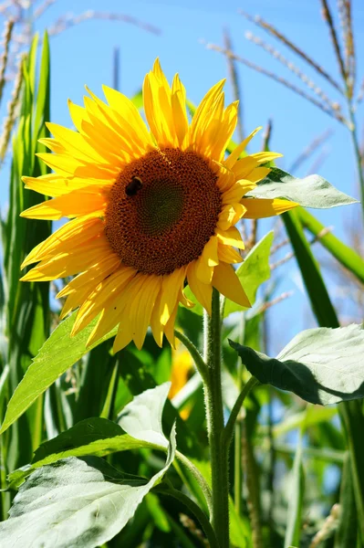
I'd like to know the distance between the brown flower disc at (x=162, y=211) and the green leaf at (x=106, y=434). approx. 0.189 m
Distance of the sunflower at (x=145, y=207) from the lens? approx. 0.908 m
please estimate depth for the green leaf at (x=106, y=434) approx. 0.828 m
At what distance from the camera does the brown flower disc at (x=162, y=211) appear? approx. 0.893 m
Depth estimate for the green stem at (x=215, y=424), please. approx. 0.822 m
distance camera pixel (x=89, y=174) approx. 0.885 m
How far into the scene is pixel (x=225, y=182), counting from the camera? approx. 0.828 m
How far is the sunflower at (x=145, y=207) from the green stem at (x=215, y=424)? approx. 0.197 m
